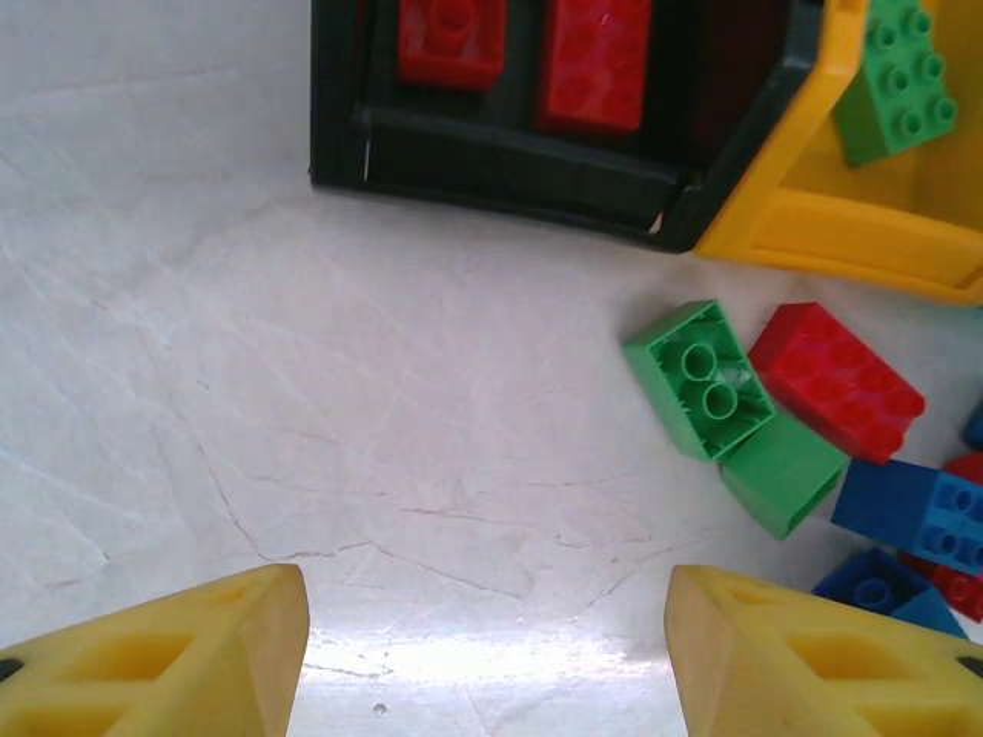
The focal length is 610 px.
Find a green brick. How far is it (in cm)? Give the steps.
Position in the image: (695, 372)
Endpoints: (654, 408), (746, 355)
Span in pixels = √((746 − 654)² + (408 − 355)²) = 106 px
Physical span ≈ 3.6 cm
Distance = focal length × physical span ÷ span in pixels = 610 × 3.6 ÷ 106 = 20.7 cm
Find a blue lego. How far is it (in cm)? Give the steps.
Position in the image: (919, 510)
Endpoints: (904, 550), (932, 470)
Span in pixels = √((932 − 904)² + (550 − 470)²) = 85 px
Physical span ≈ 3.0 cm
Distance = focal length × physical span ÷ span in pixels = 610 × 3.0 ÷ 85 = 21.5 cm
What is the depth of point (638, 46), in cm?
19.4
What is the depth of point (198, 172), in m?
0.19
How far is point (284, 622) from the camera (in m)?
0.08
